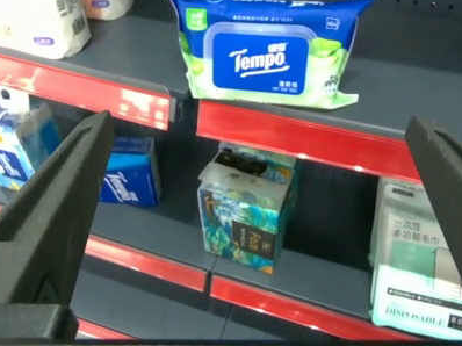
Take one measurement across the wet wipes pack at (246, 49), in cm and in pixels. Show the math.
Actual span ~ 17.1 cm
Endpoints: (181, 46), (348, 54)
Apparent span = sqrt((348 - 181)**2 + (54 - 46)**2) = 167 px
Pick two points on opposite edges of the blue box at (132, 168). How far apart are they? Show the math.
Actual span ~ 13.8 cm
Endpoints: (129, 203), (136, 137)
Apparent span = sqrt((136 - 129)**2 + (203 - 137)**2) = 66 px
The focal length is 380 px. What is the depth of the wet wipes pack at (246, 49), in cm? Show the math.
Depth = focal length * actual span / apparent span = 380 * 17.1 / 167 = 38.9 cm
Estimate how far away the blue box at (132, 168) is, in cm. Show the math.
Depth = focal length * actual span / apparent span = 380 * 13.8 / 66 = 79.5 cm
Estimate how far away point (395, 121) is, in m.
0.387
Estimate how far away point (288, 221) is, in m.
0.708
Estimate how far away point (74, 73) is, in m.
0.455
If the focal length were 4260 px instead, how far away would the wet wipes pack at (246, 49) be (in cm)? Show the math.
Depth = focal length * actual span / apparent span = 4260 * 17.1 / 167 = 436.2 cm
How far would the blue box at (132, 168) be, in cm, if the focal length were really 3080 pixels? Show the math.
Depth = focal length * actual span / apparent span = 3080 * 13.8 / 66 = 644.0 cm
